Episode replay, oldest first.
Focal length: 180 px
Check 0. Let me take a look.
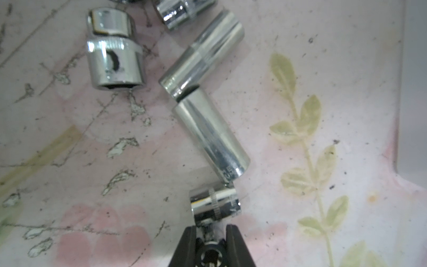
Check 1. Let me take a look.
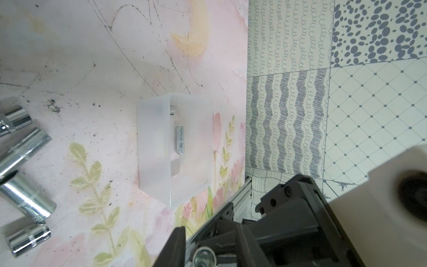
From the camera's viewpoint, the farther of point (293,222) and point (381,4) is point (381,4).
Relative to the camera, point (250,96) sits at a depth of 74 cm.
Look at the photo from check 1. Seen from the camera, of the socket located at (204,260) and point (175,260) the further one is the socket located at (204,260).
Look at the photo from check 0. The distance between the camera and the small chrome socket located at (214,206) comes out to 9 cm.
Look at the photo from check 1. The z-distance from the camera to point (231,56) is 54 cm.
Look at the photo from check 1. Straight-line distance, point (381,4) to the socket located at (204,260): 77 cm.
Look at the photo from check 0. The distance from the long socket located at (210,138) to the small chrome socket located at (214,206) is 3 cm.
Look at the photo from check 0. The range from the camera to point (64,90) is 9 cm.
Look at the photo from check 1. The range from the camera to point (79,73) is 20 cm.
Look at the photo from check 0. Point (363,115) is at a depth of 12 cm.
